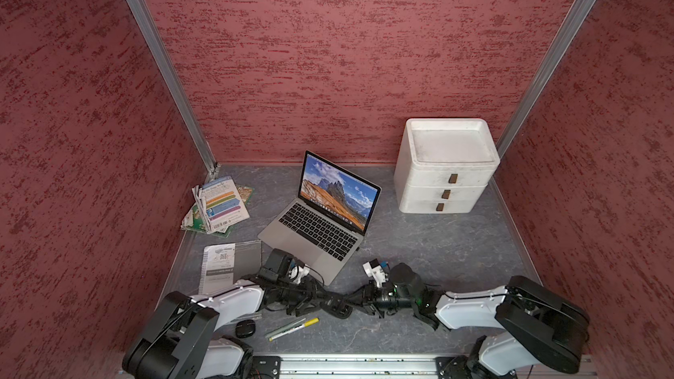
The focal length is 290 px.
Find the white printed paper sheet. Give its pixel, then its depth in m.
(217, 273), 0.916 m
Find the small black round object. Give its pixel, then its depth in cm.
(248, 325), 81.1 cm
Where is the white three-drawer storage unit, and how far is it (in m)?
(441, 166), 0.896 m
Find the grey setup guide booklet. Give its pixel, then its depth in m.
(247, 255), 0.956 m
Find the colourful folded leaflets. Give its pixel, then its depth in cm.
(219, 204), 108.2 cm
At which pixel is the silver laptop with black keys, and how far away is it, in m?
(334, 208), 1.023 m
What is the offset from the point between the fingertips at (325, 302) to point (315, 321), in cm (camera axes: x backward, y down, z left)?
1.1, 4.7, 2.8
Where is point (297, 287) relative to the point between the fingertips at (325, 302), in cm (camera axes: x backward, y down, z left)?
6.2, -6.4, 7.1
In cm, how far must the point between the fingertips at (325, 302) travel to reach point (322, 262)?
14.3
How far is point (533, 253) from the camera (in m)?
1.012
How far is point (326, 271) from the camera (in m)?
0.924
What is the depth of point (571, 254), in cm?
84.4
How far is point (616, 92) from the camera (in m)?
0.713
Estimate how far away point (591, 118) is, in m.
0.782
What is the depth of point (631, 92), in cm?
67.7
